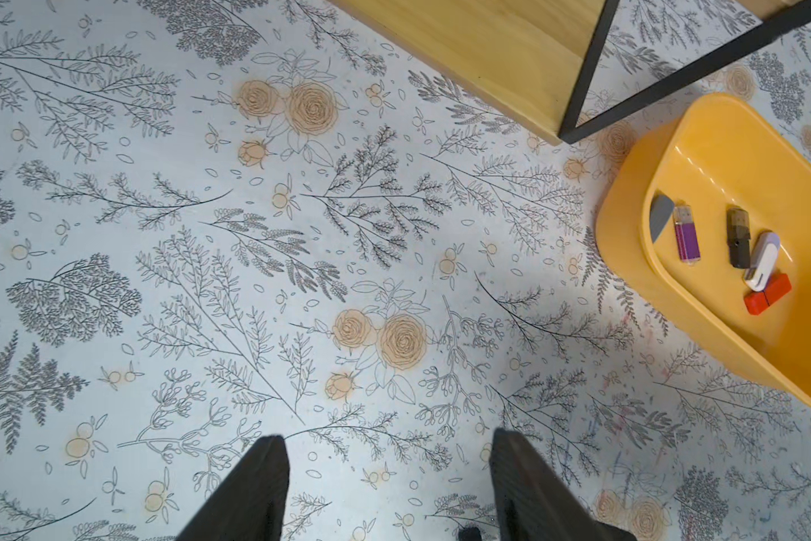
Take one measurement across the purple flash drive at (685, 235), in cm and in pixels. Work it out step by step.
Physical span ≈ 5.1 cm
Opposite edges: (680, 205), (691, 263)
Apparent span = √((691 - 680)² + (263 - 205)²) = 59 px
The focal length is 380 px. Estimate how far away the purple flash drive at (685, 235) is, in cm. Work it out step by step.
Distance from the camera = focal length · physical span / apparent span = 380 · 5.1 / 59 = 32.8 cm
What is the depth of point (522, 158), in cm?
32.7
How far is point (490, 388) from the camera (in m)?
0.304
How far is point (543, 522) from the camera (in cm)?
6.7
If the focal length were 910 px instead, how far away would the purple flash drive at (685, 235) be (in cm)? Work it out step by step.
Distance from the camera = focal length · physical span / apparent span = 910 · 5.1 / 59 = 78.7 cm
